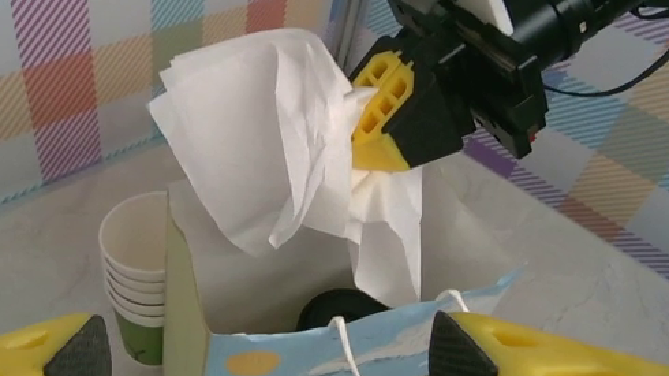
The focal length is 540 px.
### Is the gripper going to be short of the paper at pixel (255,115) even after moving 30 cm in the direction it points? Return a boolean.
false

### Looking at the image, how far left or right of the fingertips is the paper at pixel (255,115) in centimeters?
left: 0.5 cm

